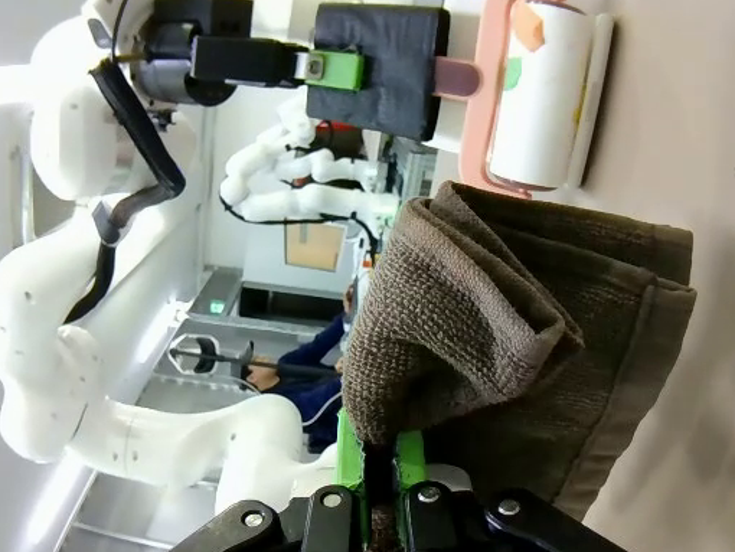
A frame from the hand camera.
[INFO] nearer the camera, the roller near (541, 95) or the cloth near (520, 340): The cloth.
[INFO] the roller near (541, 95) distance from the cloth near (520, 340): 0.204 meters.
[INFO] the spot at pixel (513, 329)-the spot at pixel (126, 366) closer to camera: The spot at pixel (513, 329).
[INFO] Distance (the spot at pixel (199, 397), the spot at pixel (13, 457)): 1.967 meters.
